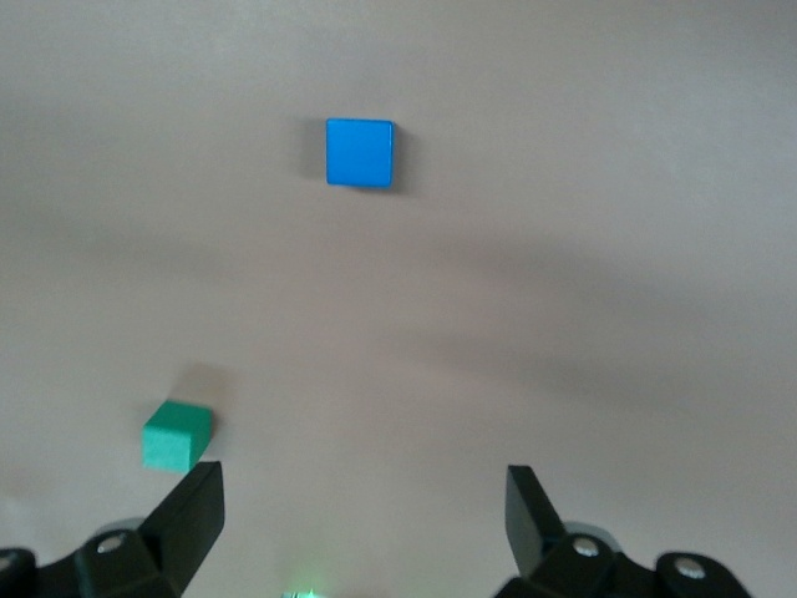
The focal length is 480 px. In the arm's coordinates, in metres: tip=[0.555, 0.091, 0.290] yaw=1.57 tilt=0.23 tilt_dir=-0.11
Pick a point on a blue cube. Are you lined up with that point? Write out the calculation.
Blue cube: pixel (361, 151)
Going straight down, the gripper lands at: (393, 257)
Offset right in the image ≈ -0.021 m
Offset up in the image ≈ 0.096 m
Image right, in the arm's axes = (cos(yaw), sin(yaw)) = (cos(1.57), sin(1.57)) = (0.001, 1.000)
Image up, in the arm's axes = (-sin(yaw), cos(yaw)) = (-1.000, 0.001)
Move = offset right × image right + offset up × image up = -0.021 × (0.001, 1.000) + 0.096 × (-1.000, 0.001) = (-0.096, -0.021) m
New position = tip + move = (0.555, 0.091) + (-0.096, -0.021) = (0.459, 0.070) m
Length of the move = √((-0.096)² + (-0.021)²) = 0.098 m
Lined up (within 0.02 m)? 0.098 ≥ 0.02, so no
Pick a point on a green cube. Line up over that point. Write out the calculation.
Green cube: pixel (177, 435)
Going straight down, the gripper lands at: (393, 257)
Offset right in the image ≈ -0.215 m
Offset up in the image ≈ -0.169 m
Image right, in the arm's axes = (cos(yaw), sin(yaw)) = (cos(1.57), sin(1.57)) = (0.001, 1.000)
Image up, in the arm's axes = (-sin(yaw), cos(yaw)) = (-1.000, 0.001)
Move = offset right × image right + offset up × image up = -0.215 × (0.001, 1.000) + (-0.169) × (-1.000, 0.001) = (0.169, -0.215) m
New position = tip + move = (0.555, 0.091) + (0.169, -0.215) = (0.724, -0.124) m
Length of the move = √(0.169² + (-0.215)²) = 0.273 m
Lined up before the move (within 0.02 m)? 0.273 ≥ 0.02, so no
